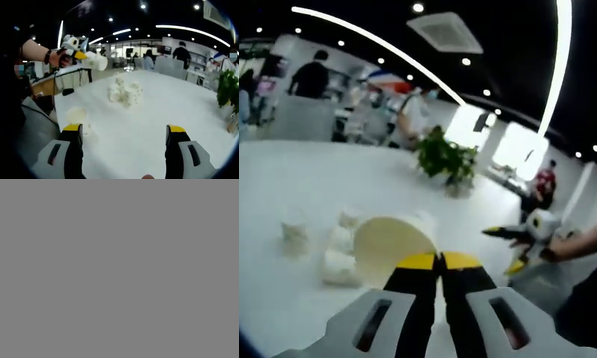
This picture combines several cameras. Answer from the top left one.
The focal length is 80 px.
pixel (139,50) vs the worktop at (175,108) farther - pixel (139,50)
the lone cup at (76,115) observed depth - 0.18 metres
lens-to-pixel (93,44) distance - 4.61 metres
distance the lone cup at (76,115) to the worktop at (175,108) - 0.42 metres
